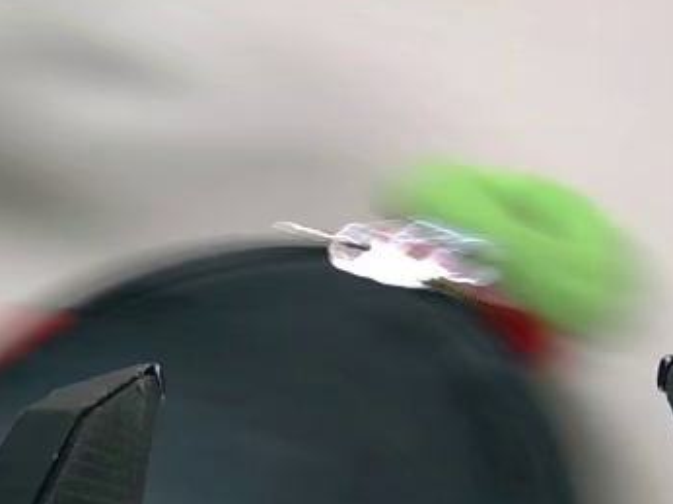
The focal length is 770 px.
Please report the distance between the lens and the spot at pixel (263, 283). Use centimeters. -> 24 cm
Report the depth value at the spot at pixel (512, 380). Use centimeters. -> 21 cm
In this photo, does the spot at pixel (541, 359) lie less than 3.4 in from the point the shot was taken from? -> no
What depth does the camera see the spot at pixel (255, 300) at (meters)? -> 0.24 m
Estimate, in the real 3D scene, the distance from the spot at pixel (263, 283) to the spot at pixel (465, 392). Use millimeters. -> 73 mm
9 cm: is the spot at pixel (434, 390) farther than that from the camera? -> yes
